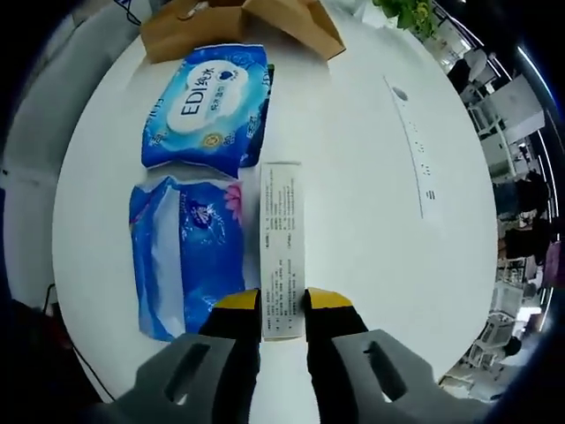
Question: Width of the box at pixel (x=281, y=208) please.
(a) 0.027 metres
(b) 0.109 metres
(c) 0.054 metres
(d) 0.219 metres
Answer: a

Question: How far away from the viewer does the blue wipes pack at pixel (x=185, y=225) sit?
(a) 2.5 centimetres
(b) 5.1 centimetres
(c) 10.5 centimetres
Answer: c

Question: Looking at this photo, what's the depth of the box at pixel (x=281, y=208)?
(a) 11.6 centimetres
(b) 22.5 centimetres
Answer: a

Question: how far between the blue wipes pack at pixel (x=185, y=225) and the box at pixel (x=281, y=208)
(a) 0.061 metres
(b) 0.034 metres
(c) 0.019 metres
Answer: a

